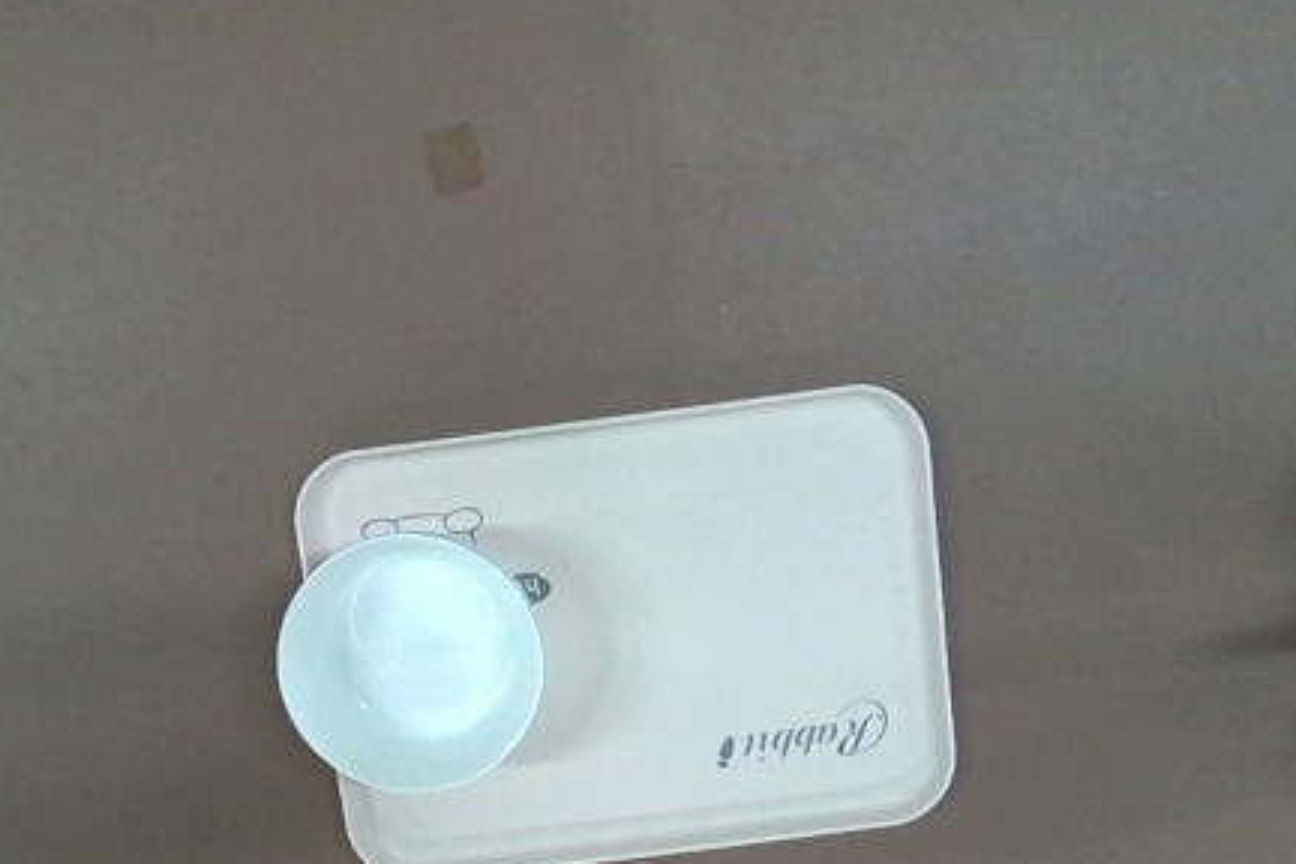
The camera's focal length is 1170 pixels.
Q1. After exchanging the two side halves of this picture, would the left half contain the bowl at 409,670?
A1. no

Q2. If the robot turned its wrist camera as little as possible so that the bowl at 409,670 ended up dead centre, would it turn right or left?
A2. left

